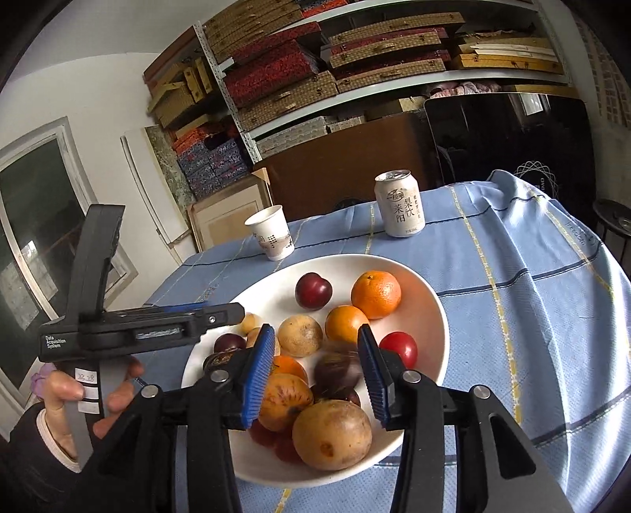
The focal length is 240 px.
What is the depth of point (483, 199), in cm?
33.5
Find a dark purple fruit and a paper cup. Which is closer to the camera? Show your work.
Dark purple fruit: pixel (336, 368), depth: about 16.4 cm
Paper cup: pixel (271, 233), depth: about 40.7 cm
Compare the depths: 16.4 < 40.7
Closer: dark purple fruit
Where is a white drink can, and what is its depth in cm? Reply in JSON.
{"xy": [399, 203], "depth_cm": 31.2}
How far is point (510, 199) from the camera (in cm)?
28.8
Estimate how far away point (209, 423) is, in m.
0.054
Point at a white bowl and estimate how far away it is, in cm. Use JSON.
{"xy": [433, 311], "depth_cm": 17.8}
